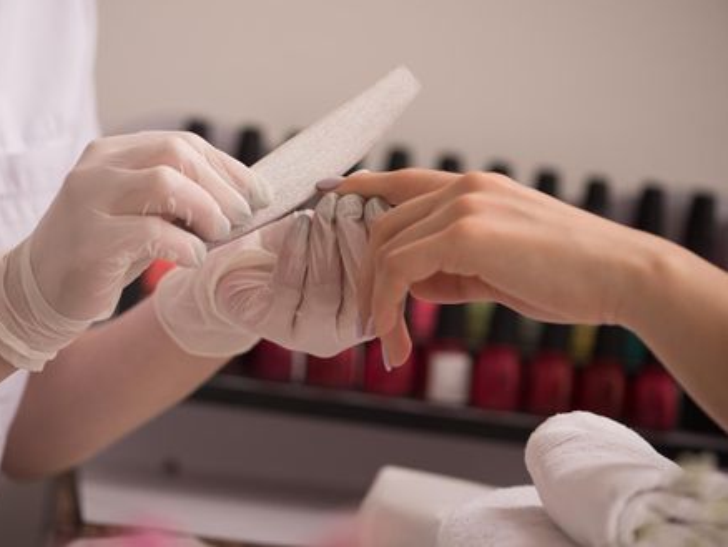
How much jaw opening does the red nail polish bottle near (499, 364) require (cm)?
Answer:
3.6 centimeters
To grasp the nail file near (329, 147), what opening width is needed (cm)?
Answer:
2.8 centimeters
